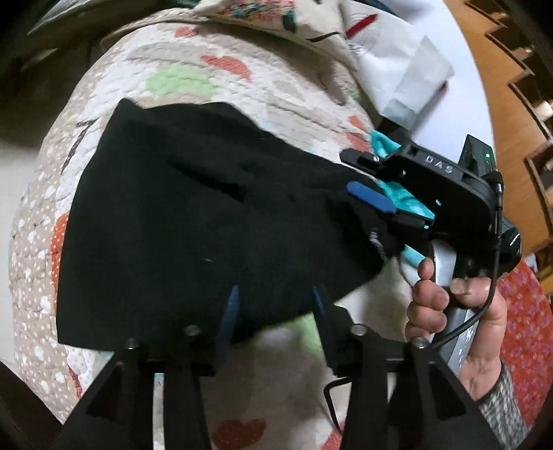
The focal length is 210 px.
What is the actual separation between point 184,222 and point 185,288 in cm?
4.8

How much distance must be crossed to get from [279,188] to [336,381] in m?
0.210

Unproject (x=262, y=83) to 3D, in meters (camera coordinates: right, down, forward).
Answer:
(-0.023, -0.256, 0.298)

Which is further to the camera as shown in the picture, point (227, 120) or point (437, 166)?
point (227, 120)

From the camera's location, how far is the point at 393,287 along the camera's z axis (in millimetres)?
297

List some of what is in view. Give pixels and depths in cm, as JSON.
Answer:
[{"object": "quilt", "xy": [242, 90], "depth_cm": 26.3}, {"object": "pants", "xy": [207, 214], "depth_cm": 15.9}]

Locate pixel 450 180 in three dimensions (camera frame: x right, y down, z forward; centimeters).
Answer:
(12.1, -3.6, 10.6)

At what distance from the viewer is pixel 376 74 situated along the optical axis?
445 mm

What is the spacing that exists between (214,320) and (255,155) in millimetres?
171

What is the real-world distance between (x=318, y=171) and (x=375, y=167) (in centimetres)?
9.4

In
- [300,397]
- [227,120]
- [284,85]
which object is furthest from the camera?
[284,85]

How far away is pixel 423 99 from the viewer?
43.8 cm

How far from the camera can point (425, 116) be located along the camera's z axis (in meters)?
0.554

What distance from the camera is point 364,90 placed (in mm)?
515

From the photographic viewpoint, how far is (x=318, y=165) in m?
0.260

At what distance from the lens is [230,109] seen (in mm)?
194

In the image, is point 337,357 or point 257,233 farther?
point 257,233

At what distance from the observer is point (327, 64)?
0.451 metres
